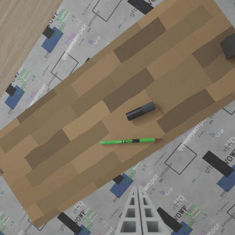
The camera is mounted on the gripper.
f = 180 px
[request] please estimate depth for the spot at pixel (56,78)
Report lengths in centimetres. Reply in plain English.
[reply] In this image, the depth of the spot at pixel (56,78) is roughly 44.5 centimetres.
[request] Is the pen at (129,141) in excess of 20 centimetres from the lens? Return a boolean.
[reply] true
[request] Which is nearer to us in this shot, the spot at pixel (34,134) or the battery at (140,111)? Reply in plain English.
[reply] Between the spot at pixel (34,134) and the battery at (140,111), the one that comes first in depth is the battery at (140,111).
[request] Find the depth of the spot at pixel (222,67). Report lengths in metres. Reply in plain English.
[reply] From the lens, the spot at pixel (222,67) is about 0.372 metres away.
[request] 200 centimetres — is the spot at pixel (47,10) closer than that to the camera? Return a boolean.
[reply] true
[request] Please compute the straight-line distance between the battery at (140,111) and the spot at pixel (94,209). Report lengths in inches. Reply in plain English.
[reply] The 3D distance between the battery at (140,111) and the spot at pixel (94,209) comes to 10.3 inches.
